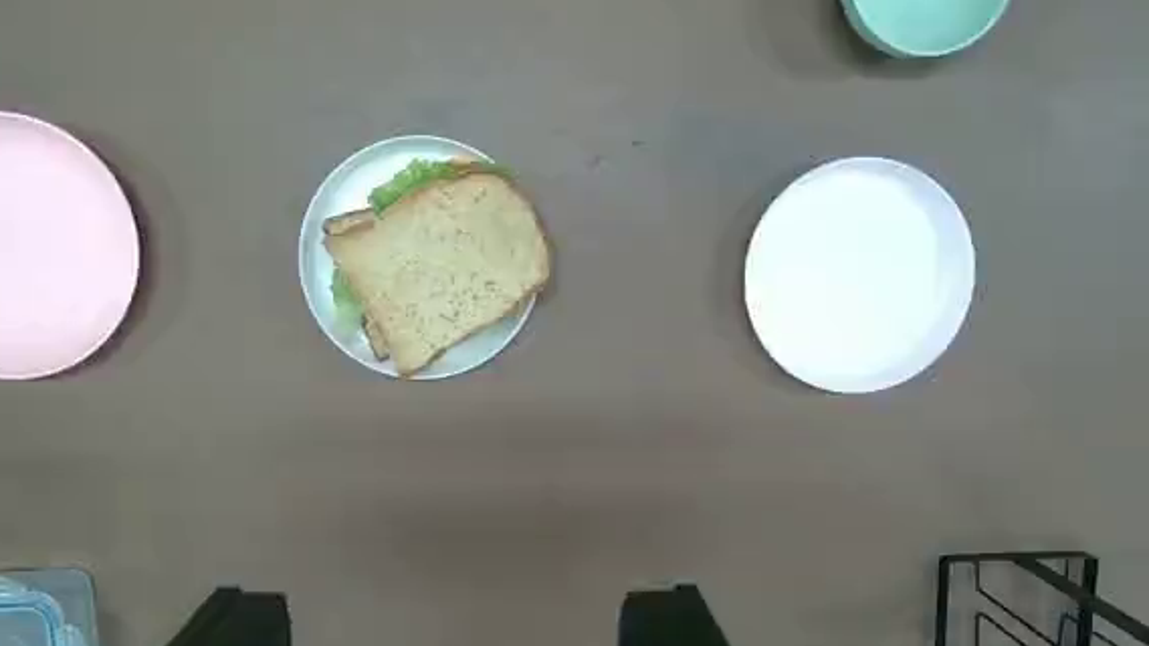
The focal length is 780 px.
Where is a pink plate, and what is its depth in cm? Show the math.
Location: (5, 241)
Opposite edges: (4, 112), (4, 378)
Apparent size = 378 - 112 = 266 px
True size ≈ 19.8 cm
Depth = focal length × true size / apparent size = 780 × 19.8 / 266 = 58.1 cm
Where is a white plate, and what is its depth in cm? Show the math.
Location: (861, 275)
Opposite edges: (860, 158), (860, 392)
Apparent size = 392 - 158 = 234 px
True size ≈ 18.5 cm
Depth = focal length × true size / apparent size = 780 × 18.5 / 234 = 61.7 cm
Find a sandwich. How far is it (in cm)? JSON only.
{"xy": [437, 265], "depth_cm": 55.1}
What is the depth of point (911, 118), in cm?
61.1
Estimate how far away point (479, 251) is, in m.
0.553
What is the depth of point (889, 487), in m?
0.651
